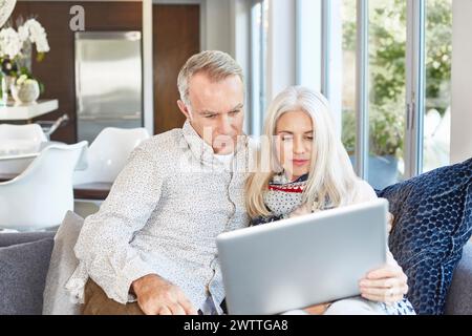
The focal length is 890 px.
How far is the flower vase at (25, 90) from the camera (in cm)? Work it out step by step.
Opposite edges: (11, 91), (39, 91)
Physical span: about 23.7 cm
Span in pixels = 39 - 11 = 28 px
Depth = focal length * physical span / span in pixels = 890 * 23.7 / 28 = 753.3 cm
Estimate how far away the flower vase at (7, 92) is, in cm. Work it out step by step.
Opposite edges: (7, 75), (7, 105)
Physical span: about 24.4 cm
Span in pixels = 105 - 75 = 30 px
Depth = focal length * physical span / span in pixels = 890 * 24.4 / 30 = 723.9 cm
